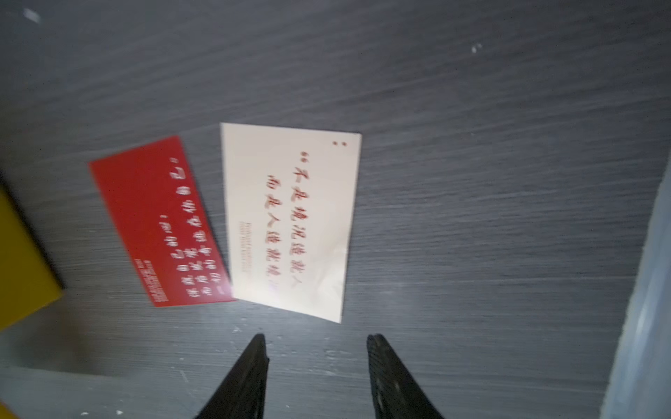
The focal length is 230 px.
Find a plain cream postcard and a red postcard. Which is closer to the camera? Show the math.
Plain cream postcard: at (290, 169), depth ≈ 16.8 cm
Red postcard: at (145, 182), depth ≈ 19.8 cm
Depths: 16.8 < 19.8
Closer to the camera: plain cream postcard
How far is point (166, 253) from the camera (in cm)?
21.6
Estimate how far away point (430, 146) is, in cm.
14.5
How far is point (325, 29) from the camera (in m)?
0.139
